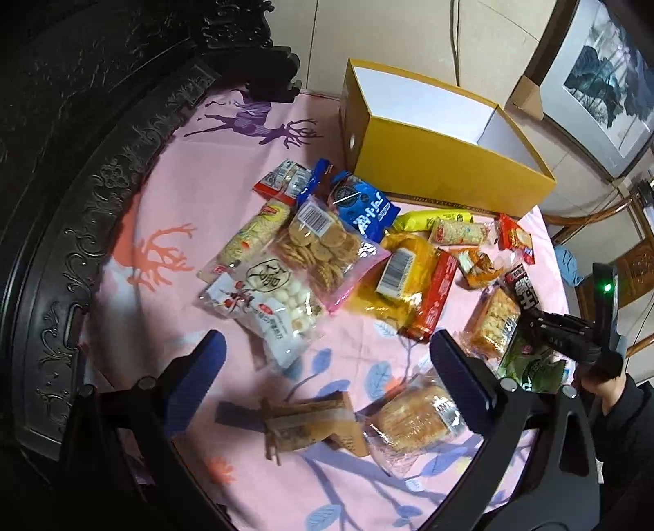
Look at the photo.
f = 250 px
What's the camera's distance to the cookie bag seen at (323, 241)?
Answer:
Approximately 0.245 m.
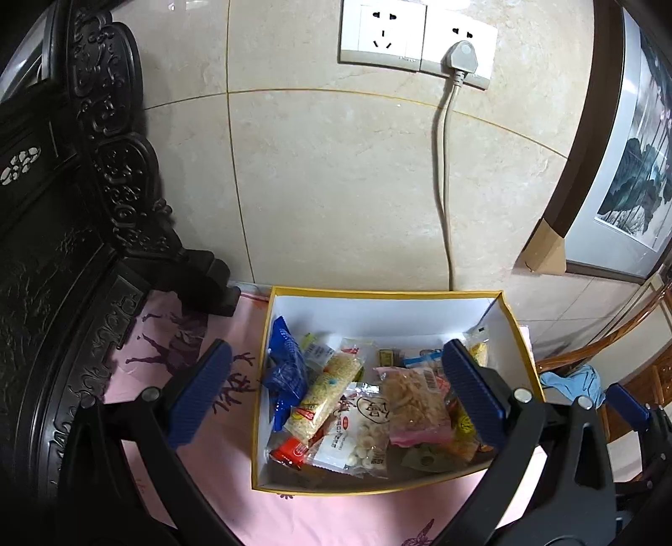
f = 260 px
What's the camera's distance to the blue wrapper seen at (285, 370)?
Answer:
Approximately 0.230 m.
